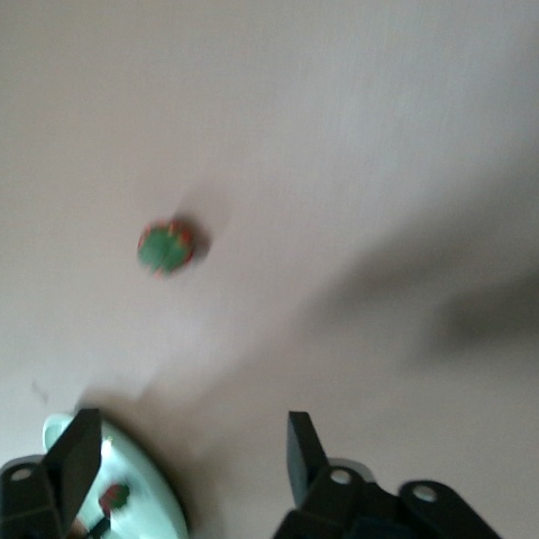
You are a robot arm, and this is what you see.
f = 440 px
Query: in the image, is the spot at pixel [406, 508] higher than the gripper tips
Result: No.
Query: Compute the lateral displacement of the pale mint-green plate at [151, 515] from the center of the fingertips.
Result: Should be 5.4cm to the left.
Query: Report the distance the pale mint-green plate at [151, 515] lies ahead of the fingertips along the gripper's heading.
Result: 20.5cm along the approach axis.
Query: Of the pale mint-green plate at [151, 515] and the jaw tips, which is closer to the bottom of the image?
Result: The pale mint-green plate at [151, 515] is closer to the bottom edge than the jaw tips.
